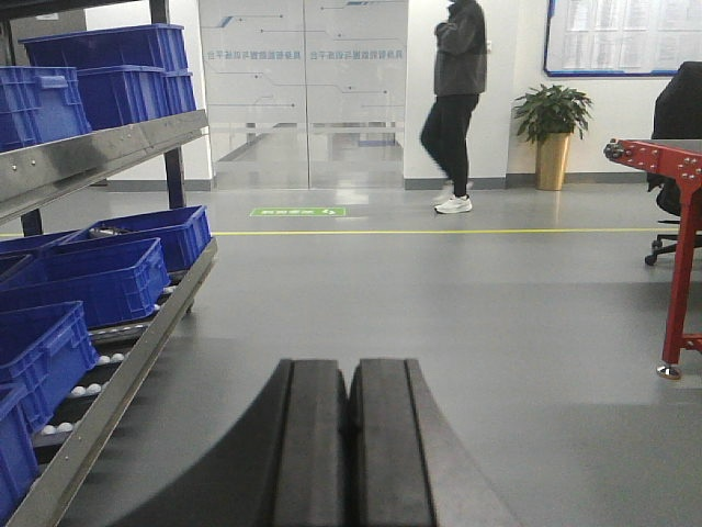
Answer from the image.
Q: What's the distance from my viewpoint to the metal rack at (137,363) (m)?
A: 1.36
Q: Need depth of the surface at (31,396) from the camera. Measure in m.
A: 1.05
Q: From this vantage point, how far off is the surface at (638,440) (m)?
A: 1.57
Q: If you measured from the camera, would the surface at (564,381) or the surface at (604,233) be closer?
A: surface at (564,381)
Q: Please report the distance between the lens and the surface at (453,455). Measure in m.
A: 0.09
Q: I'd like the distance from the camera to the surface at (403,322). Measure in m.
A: 2.31
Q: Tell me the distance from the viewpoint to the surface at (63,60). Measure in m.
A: 1.73
